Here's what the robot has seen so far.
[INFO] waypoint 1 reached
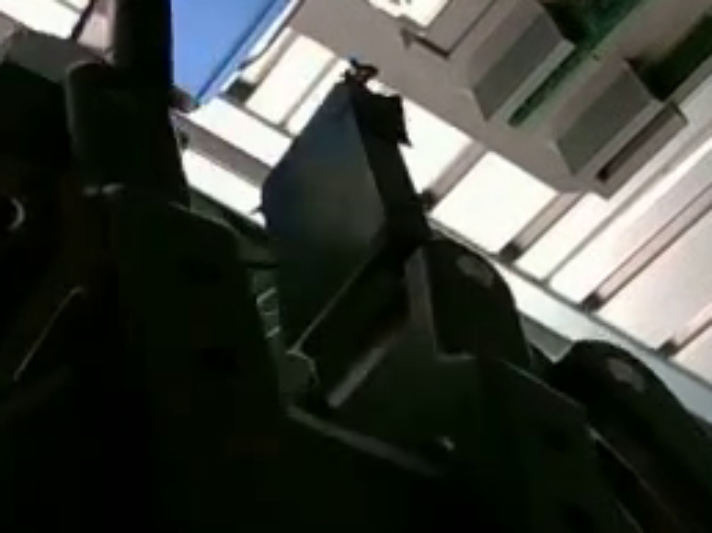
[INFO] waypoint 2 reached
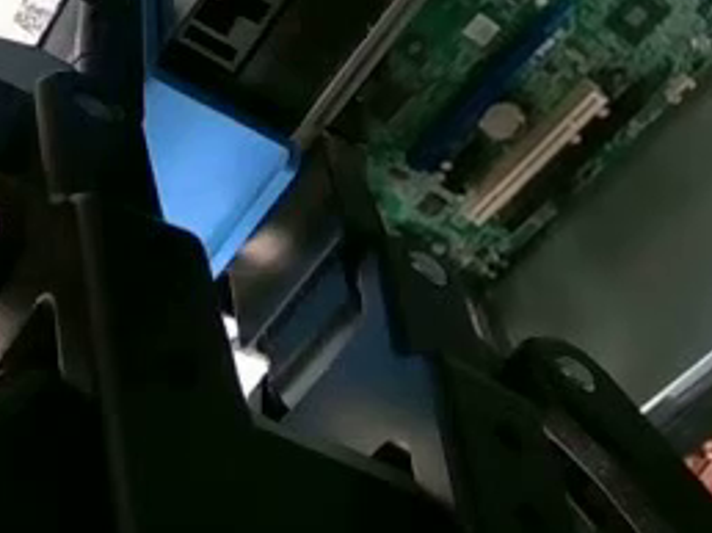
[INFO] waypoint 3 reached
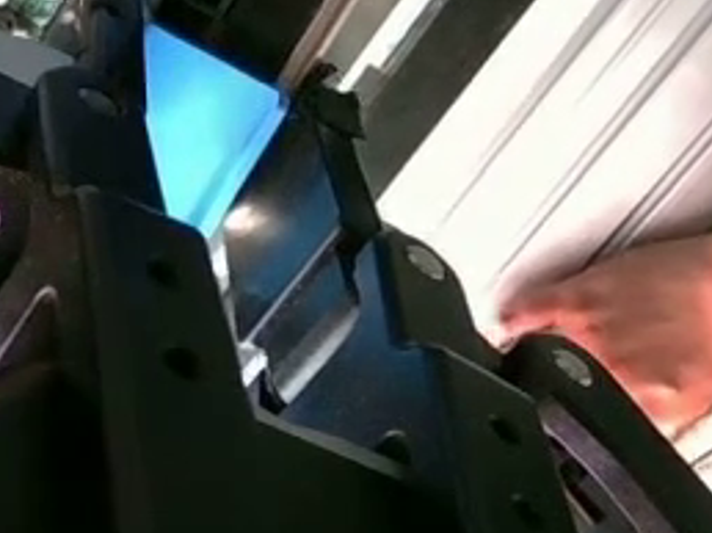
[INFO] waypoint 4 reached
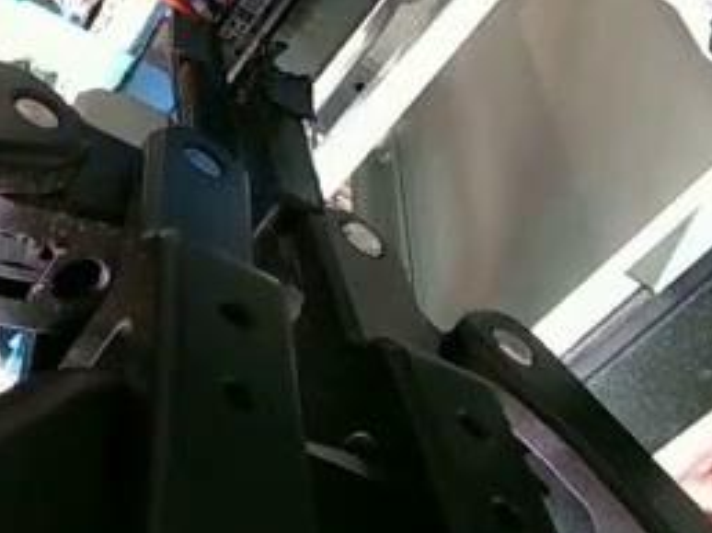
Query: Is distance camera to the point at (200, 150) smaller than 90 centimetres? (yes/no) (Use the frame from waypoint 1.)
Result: Yes
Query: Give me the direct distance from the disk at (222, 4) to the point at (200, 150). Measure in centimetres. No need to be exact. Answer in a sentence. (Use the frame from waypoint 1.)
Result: The straight-line distance between the disk at (222, 4) and the point at (200, 150) is 20 centimetres.
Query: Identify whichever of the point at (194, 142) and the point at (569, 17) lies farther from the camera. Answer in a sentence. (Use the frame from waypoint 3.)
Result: Of the point at (194, 142) and the point at (569, 17), the one farther from the camera is the point at (569, 17).
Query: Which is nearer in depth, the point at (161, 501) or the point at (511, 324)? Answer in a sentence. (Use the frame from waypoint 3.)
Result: When the point at (161, 501) and the point at (511, 324) are compared by distance to the camera, the closer is the point at (161, 501).
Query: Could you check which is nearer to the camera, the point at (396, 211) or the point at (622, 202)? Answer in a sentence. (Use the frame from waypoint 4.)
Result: Between the point at (396, 211) and the point at (622, 202), the lens is nearest to the point at (622, 202).
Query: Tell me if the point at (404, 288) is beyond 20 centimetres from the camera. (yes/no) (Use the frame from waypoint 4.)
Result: No
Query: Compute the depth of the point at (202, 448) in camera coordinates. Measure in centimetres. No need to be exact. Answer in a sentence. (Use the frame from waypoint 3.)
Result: The distance between the lens and the point at (202, 448) is 8 centimetres.
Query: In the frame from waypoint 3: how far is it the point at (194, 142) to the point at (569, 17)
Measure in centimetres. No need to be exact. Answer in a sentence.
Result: The point at (194, 142) and the point at (569, 17) are 36 centimetres apart.
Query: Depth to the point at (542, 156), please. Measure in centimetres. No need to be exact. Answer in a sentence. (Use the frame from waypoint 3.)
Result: The point at (542, 156) sits 52 centimetres from the camera.
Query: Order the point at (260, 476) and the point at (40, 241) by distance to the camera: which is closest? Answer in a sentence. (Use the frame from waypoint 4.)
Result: Between the point at (260, 476) and the point at (40, 241), the one closer to the camera is the point at (260, 476).
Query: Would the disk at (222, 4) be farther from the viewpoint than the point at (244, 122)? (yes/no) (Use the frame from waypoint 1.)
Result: No
